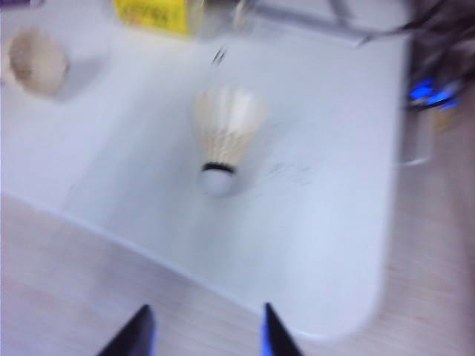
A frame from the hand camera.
Operator: How far is the badminton ball at (33,59) displaced sideways from the gripper fingers? (in mm) A rough figure will do.
Robot: Left: 199 millimetres
Operator: What forward advance puts the fingertips level with the yellow label at (159,14)? (in mm) A rough figure will do.
Robot: About 335 millimetres
Operator: how far to strafe and how far to raise or lower to aim at the yellow label at (159,14)
(in mm) A rough figure will do.
Robot: Left: 86 millimetres / up: 40 millimetres
Operator: Is the badminton ball at (33,59) higher or lower than the gripper's aim point in the wrist camera, and by what distance? (in mm) A rough figure will do.
Robot: Up: 7 millimetres
Operator: In the approach direction, what's the distance between the fingertips and the badminton ball at (33,59)? (in mm) A rough figure will do.
Robot: About 273 millimetres
